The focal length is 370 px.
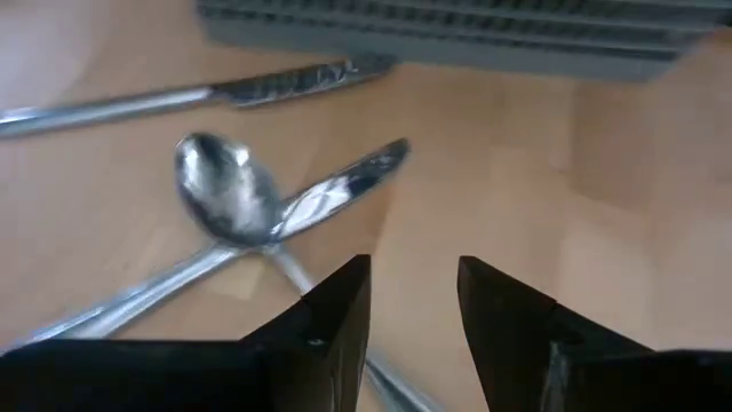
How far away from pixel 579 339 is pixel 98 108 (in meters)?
0.24

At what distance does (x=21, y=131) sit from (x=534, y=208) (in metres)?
0.27

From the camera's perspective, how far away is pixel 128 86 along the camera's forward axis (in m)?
0.21

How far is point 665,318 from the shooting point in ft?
0.59

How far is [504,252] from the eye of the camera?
187 millimetres

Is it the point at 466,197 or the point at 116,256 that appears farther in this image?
the point at 466,197

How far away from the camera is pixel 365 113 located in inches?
8.48

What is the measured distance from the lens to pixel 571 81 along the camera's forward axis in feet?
0.81

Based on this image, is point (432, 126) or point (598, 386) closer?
point (598, 386)

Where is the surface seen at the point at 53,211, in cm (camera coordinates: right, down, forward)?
(-14.7, 0.1, 17.0)

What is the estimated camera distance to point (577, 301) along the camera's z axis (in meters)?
0.18

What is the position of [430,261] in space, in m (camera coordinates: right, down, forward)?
(0.030, 0.025, 0.180)

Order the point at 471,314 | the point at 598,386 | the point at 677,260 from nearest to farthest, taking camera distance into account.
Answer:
the point at 598,386 → the point at 471,314 → the point at 677,260

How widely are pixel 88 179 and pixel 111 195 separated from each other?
0.050 feet

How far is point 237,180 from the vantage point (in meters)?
0.16

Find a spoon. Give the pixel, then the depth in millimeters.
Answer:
(223,199), 158 millimeters

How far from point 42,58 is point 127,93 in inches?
2.13

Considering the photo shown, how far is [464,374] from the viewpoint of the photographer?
15.9 cm
